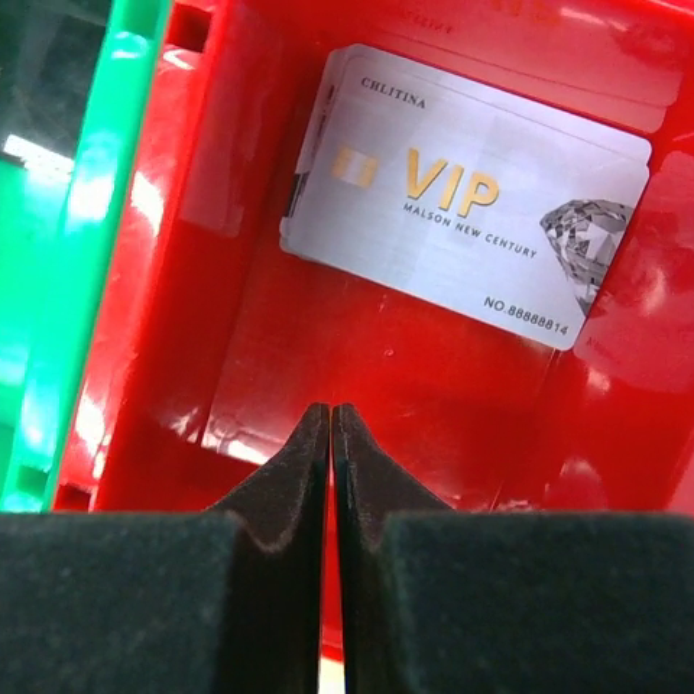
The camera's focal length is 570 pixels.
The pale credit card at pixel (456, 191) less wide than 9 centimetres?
yes
